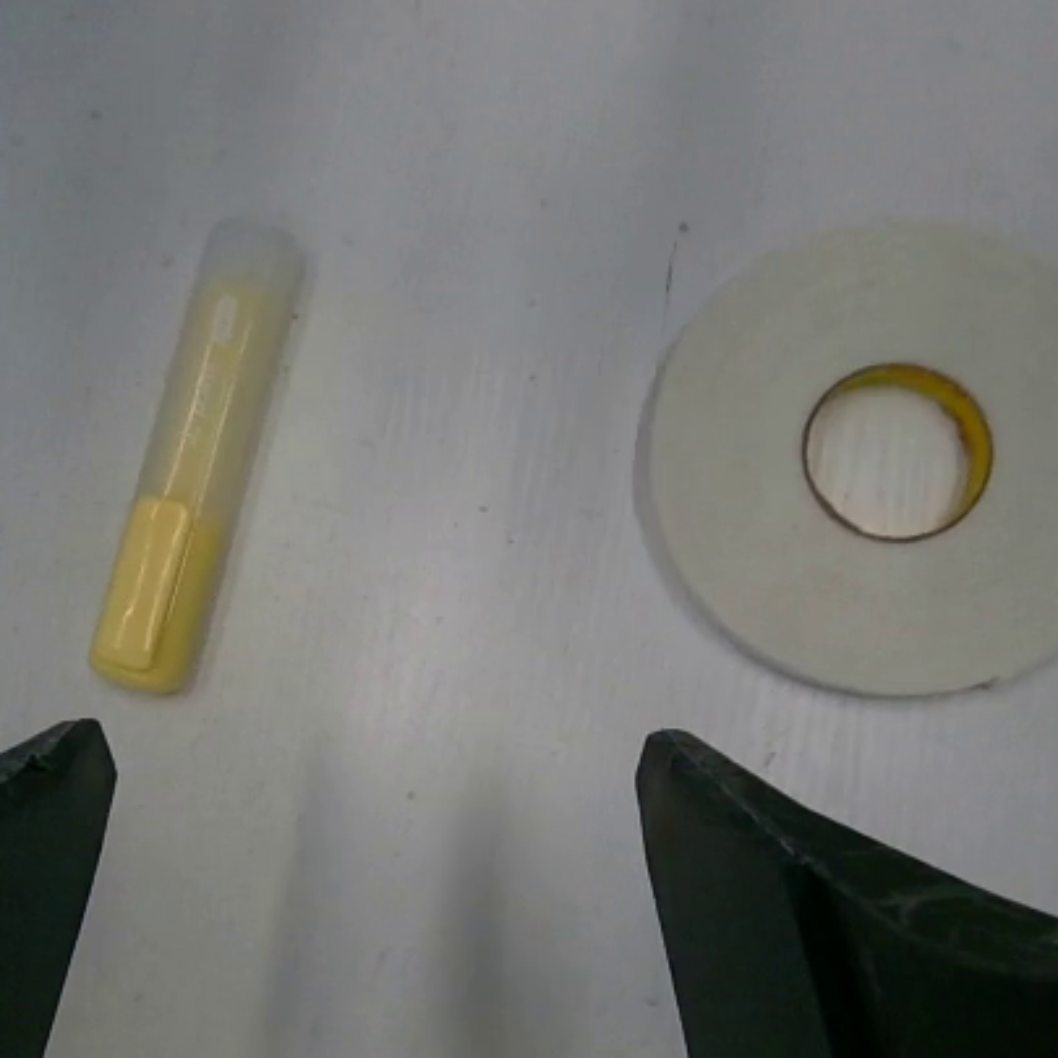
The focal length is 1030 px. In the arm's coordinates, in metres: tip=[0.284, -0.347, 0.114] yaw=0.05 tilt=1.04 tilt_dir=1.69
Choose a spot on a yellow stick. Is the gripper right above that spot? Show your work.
Yellow stick: pixel (194, 497)
Where the gripper would land: (433, 768)
Gap right in the image: about -0.054 m
Gap up in the image: about 0.063 m
Image right, in the arm's axes = (cos(yaw), sin(yaw)) = (cos(0.05), sin(0.05)) = (0.999, 0.050)
Image up, in the arm's axes = (-sin(yaw), cos(yaw)) = (-0.050, 0.999)
Move = gap right * image right + gap up * image up = -0.054 * (0.999, 0.050) + 0.063 * (-0.050, 0.999) = (-0.057, 0.060) m
Target = tip + move = (0.284, -0.347) + (-0.057, 0.060) = (0.227, -0.287) m
Length of the move = sqrt((-0.057)^2 + 0.060^2) = 0.083 m
Lined up (within 0.02 m)? 0.083 >= 0.02, so no
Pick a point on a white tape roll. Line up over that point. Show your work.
White tape roll: pixel (894, 458)
Where the gripper would land: (433, 768)
Gap right in the image: about 0.108 m
Gap up in the image: about 0.071 m
Image right, in the arm's axes = (cos(yaw), sin(yaw)) = (cos(0.05), sin(0.05)) = (0.999, 0.050)
Image up, in the arm's axes = (-sin(yaw), cos(yaw)) = (-0.050, 0.999)
Move = gap right * image right + gap up * image up = 0.108 * (0.999, 0.050) + 0.071 * (-0.050, 0.999) = (0.104, 0.076) m
Target = tip + move = (0.284, -0.347) + (0.104, 0.076) = (0.388, -0.271) m
Length of the move = sqrt(0.104^2 + 0.076^2) = 0.129 m
Lined up already (within 0.02 m)? 0.129 >= 0.02, so no
